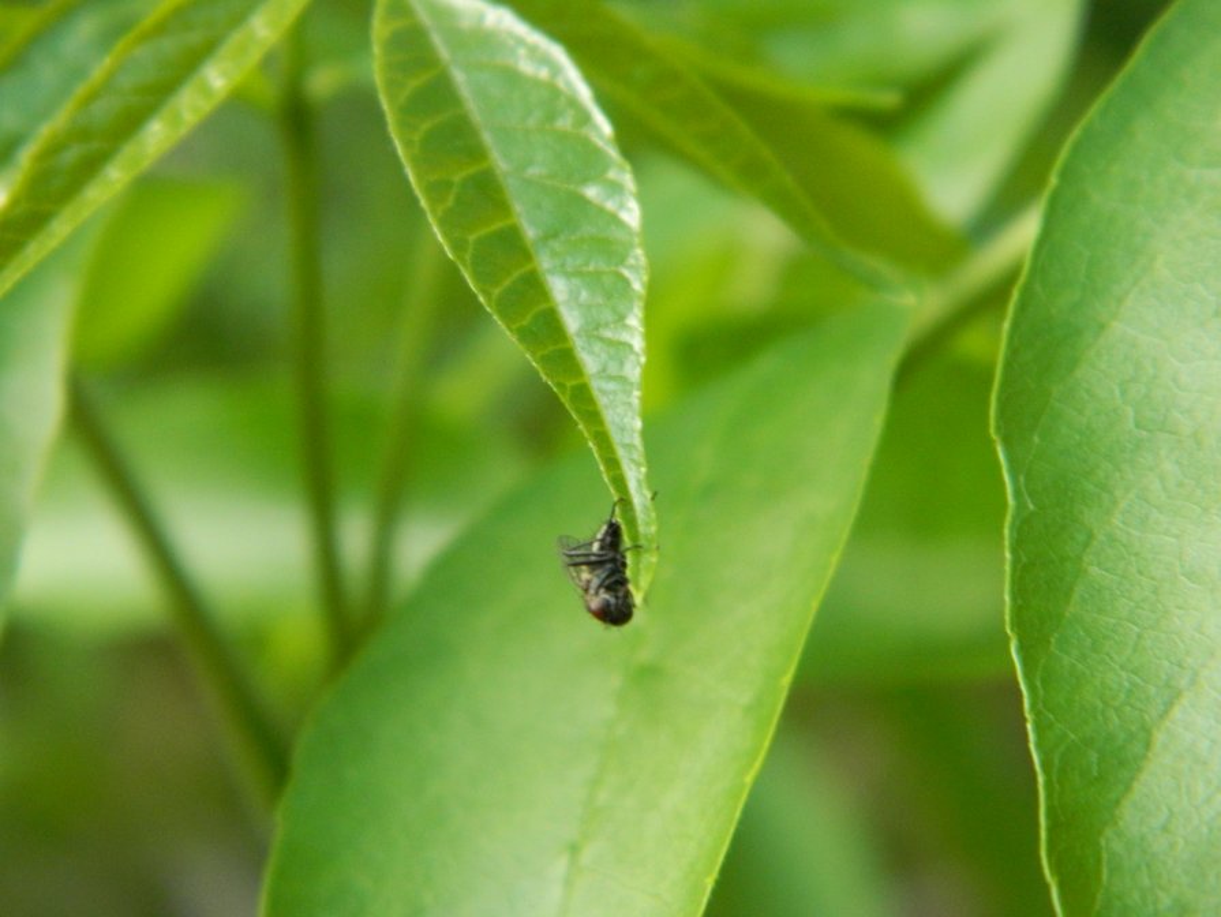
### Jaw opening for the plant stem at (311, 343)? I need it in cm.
roughly 0.2 cm

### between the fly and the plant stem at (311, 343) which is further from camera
The plant stem.

